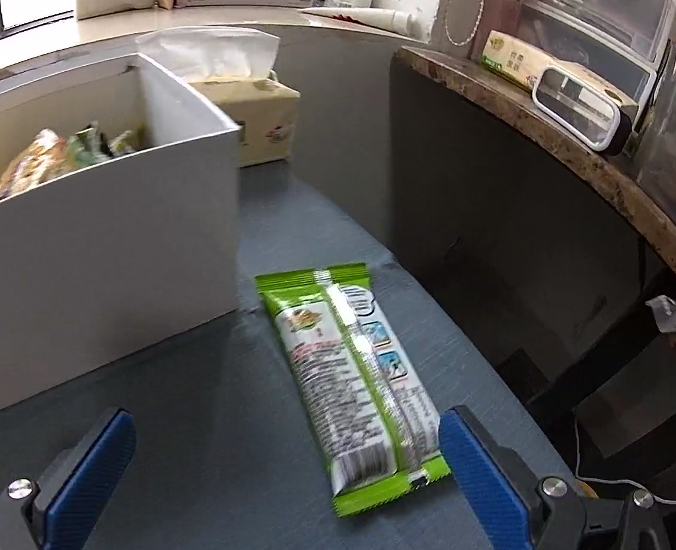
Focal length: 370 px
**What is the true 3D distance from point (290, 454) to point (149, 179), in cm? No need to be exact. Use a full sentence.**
The straight-line distance between point (290, 454) and point (149, 179) is 15 centimeters.

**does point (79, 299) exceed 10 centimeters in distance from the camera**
Yes.

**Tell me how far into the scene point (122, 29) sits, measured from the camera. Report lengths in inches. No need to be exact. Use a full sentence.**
Seen from the camera, point (122, 29) lies at a depth of 12 inches.

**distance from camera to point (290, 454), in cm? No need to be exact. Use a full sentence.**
Point (290, 454) sits 17 centimeters from the camera.

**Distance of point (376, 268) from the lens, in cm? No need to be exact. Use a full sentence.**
From the lens, point (376, 268) is about 28 centimeters away.

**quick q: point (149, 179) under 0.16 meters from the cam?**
Yes.

